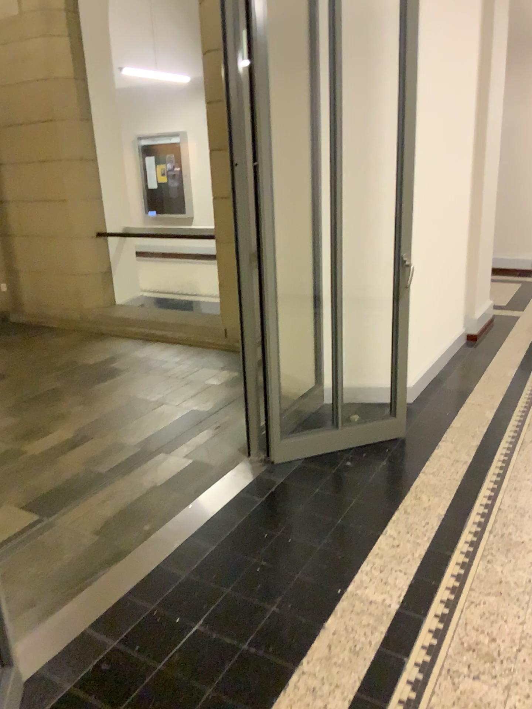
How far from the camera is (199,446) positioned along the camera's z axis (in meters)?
3.50

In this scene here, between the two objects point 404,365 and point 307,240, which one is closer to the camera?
point 404,365

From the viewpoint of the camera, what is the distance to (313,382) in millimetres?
3883

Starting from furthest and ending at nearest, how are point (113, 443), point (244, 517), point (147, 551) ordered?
point (113, 443), point (244, 517), point (147, 551)

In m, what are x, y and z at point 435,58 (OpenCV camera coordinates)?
(1.15, -1.95, 3.96)

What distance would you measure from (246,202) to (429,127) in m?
1.85

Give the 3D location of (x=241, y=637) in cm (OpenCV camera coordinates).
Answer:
(-8, 101, 204)

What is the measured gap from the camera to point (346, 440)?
3.29 m

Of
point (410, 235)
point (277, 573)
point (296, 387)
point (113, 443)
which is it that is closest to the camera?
point (277, 573)

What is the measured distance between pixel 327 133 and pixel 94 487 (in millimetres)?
2326

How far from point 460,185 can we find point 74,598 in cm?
380

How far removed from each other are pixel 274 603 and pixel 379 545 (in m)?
0.55

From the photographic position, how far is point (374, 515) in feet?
8.89

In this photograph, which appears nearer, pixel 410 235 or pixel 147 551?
pixel 147 551

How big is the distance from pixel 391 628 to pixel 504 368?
2.84m

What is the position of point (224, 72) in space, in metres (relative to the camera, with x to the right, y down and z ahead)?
(-0.18, -1.26, 2.69)

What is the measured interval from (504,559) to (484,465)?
0.78m

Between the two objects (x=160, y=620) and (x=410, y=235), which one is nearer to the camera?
(x=160, y=620)

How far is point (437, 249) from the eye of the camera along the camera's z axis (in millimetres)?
4266

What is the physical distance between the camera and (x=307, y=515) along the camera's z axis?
8.96 feet

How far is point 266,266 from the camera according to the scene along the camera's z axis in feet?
9.39

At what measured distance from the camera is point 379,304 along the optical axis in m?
3.78

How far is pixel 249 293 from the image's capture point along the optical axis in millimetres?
2916
